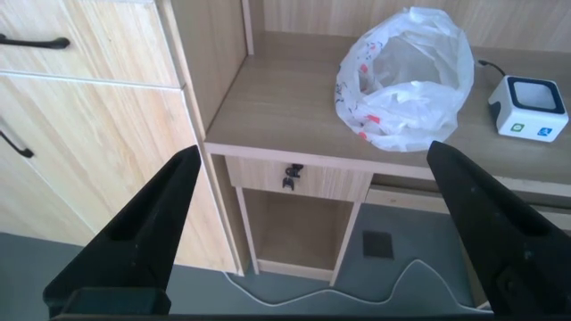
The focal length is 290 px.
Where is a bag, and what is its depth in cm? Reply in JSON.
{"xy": [381, 106], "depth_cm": 46.1}
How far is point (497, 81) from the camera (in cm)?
67.3
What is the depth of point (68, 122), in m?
0.548
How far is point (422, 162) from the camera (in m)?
0.510
